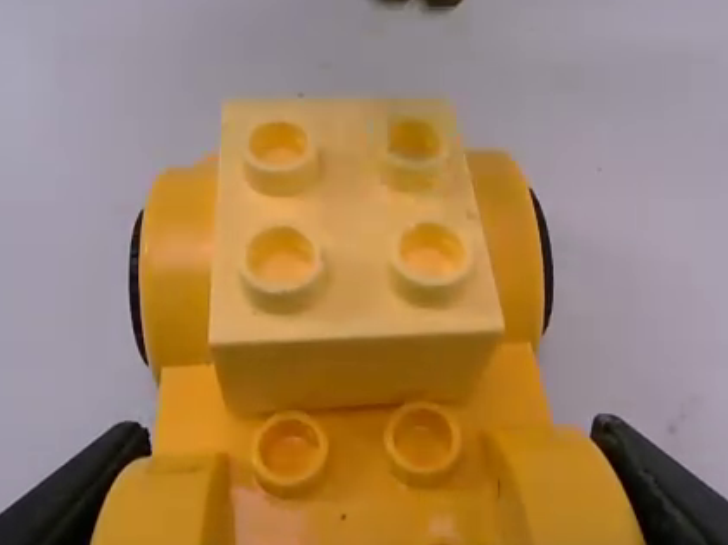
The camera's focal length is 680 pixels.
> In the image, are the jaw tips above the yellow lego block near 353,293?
no
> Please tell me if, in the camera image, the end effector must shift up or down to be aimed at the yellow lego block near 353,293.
up
